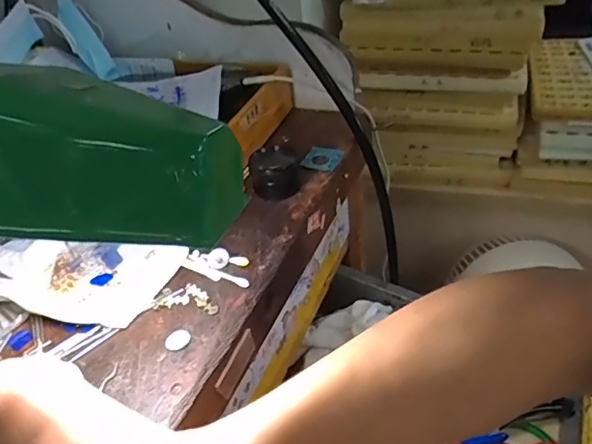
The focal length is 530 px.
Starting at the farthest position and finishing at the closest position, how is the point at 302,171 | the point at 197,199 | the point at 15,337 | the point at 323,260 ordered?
the point at 323,260
the point at 302,171
the point at 15,337
the point at 197,199

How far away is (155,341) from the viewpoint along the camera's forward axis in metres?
0.332

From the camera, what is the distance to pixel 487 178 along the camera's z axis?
83.6 centimetres

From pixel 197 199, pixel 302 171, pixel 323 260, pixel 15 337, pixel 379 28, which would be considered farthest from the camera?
pixel 379 28

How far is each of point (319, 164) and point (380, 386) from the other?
26.9cm

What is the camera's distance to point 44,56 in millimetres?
557

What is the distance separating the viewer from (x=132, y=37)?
1.949 ft

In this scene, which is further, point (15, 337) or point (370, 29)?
point (370, 29)

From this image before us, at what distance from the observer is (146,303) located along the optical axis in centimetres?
35.2

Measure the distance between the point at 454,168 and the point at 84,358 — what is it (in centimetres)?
65.6

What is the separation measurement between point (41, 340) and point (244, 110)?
9.48 inches

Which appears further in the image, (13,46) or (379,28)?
(379,28)

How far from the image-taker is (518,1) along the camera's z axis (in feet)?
2.118

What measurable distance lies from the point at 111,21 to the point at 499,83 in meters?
0.510

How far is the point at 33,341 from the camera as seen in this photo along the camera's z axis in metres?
0.343

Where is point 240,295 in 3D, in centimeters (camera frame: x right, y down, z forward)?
(-3.7, 4.9, 35.6)

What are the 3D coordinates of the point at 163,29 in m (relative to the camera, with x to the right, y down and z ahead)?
(-0.143, -0.207, 0.576)

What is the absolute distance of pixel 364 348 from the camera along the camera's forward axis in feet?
0.834

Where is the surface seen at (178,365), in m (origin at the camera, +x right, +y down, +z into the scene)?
(-0.069, 0.085, 0.315)

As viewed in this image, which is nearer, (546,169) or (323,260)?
(323,260)

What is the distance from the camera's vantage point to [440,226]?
0.958m

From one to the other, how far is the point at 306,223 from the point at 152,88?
0.202 m

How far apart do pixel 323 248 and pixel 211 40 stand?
0.809 feet
